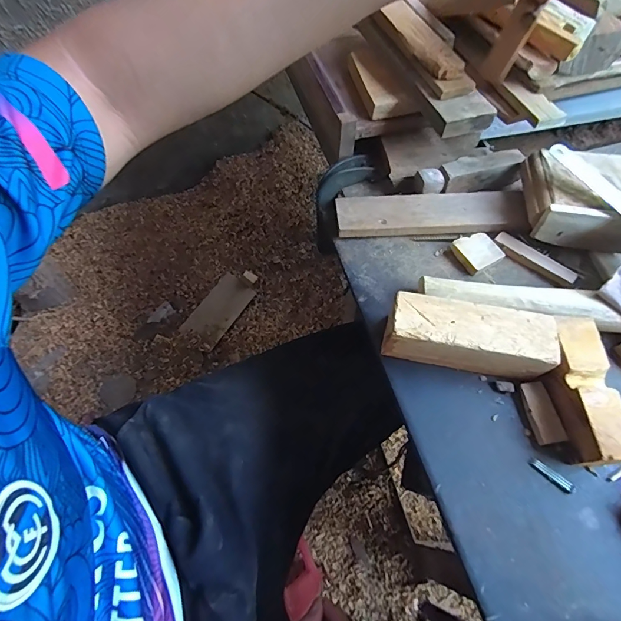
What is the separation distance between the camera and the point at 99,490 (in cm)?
29.4

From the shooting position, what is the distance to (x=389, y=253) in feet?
1.267

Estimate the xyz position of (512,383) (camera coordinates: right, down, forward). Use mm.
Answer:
(164, 59, 315)

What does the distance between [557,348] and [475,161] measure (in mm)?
219

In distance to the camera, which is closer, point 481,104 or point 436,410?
point 436,410

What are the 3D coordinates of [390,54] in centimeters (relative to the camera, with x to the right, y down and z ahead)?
(9.2, -29.3, 42.7)

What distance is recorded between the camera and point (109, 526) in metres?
0.292

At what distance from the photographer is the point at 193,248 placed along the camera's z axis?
1.149 m

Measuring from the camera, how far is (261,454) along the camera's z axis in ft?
1.448

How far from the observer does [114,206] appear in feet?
4.043

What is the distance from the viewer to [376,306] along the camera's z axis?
35.8cm

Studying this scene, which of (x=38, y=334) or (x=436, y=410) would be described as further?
(x=38, y=334)

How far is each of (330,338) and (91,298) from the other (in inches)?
32.84

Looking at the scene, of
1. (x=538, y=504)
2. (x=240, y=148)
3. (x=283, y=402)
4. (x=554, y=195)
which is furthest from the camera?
(x=240, y=148)

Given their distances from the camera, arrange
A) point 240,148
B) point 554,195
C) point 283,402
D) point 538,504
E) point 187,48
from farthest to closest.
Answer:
point 240,148, point 283,402, point 554,195, point 538,504, point 187,48

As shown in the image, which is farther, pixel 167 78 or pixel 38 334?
pixel 38 334

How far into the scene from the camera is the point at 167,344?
1.026 m

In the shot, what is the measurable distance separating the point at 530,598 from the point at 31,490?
30.8cm

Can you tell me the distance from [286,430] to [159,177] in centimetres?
101.1

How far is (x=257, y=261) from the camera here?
1.143 meters

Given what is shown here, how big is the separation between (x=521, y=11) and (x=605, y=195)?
0.580ft

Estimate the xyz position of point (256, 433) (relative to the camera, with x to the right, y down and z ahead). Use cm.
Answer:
(-6.3, 14.2, 45.0)

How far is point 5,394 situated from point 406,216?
34.8cm
